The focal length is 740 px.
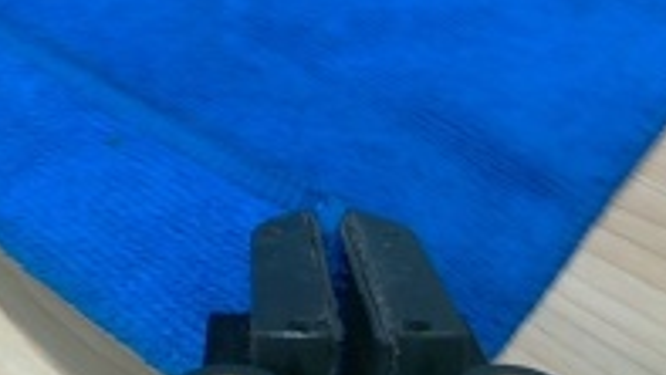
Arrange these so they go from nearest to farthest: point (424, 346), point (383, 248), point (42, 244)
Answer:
point (424, 346) → point (383, 248) → point (42, 244)

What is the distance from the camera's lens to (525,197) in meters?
0.183

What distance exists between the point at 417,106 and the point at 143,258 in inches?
3.45

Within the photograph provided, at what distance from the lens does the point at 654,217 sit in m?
0.181

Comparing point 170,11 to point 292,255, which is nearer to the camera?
point 292,255

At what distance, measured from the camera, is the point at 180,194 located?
0.532 ft

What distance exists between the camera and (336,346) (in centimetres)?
7.9

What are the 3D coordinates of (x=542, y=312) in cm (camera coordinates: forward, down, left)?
(16.8, 2.8, -4.6)

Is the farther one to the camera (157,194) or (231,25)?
(231,25)

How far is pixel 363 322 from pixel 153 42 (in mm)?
153

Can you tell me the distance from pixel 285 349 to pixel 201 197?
8.8 centimetres

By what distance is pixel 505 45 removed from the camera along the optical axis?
0.694ft

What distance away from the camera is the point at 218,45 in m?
0.214

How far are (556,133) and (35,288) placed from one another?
0.136m

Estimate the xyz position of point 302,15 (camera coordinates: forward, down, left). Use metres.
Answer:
(0.221, -0.051, 0.010)

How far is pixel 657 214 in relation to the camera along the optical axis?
182mm

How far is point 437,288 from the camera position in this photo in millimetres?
88

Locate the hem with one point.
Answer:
(322, 207)
